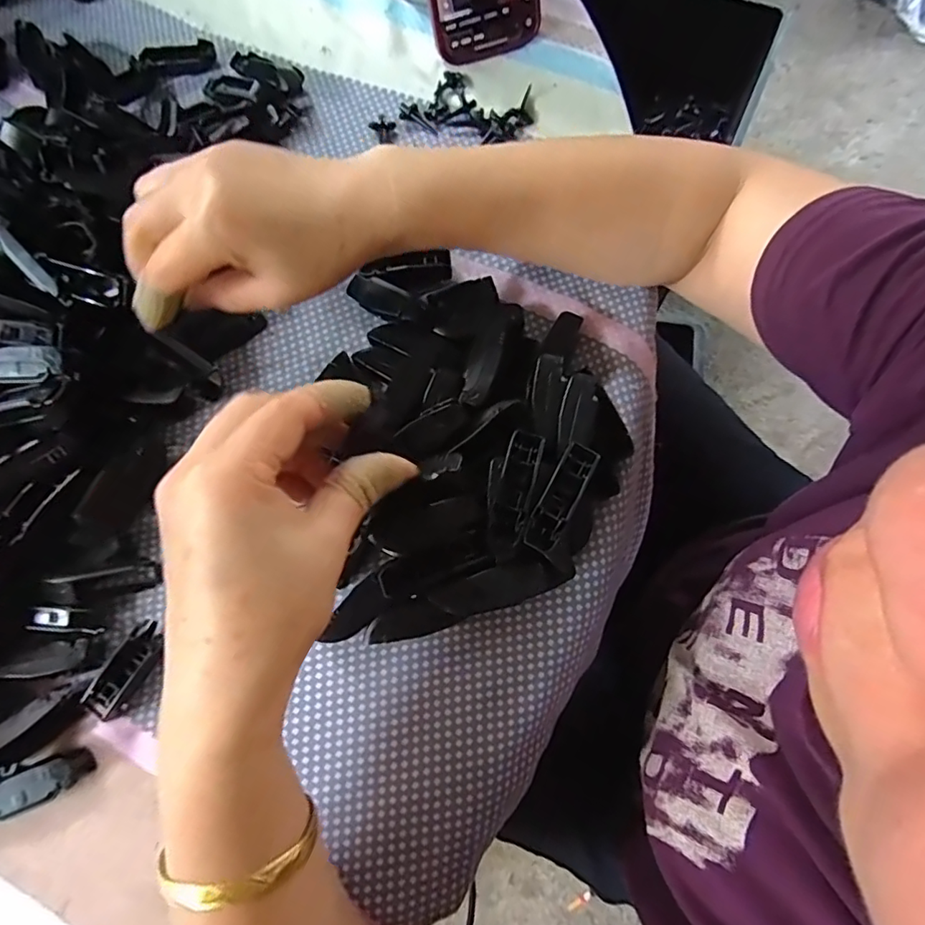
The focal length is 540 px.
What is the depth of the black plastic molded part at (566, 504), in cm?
25.5
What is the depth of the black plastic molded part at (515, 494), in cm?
25.7
